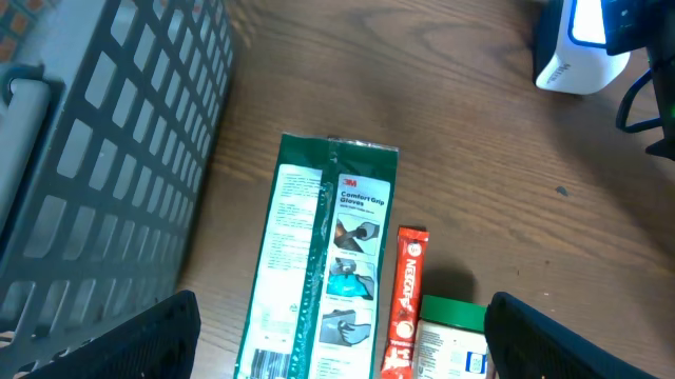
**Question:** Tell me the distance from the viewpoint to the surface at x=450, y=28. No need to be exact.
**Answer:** 18in

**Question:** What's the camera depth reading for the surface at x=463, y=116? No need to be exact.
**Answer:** 17in

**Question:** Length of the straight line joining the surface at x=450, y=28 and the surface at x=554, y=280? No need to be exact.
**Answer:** 14in

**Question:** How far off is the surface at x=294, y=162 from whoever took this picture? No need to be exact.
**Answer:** 16in

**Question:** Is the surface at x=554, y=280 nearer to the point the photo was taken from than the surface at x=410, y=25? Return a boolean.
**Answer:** true

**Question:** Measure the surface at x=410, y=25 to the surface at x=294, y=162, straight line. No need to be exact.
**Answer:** 10in

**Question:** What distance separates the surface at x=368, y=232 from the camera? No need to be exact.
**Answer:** 15in

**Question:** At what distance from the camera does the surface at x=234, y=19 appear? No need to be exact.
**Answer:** 18in

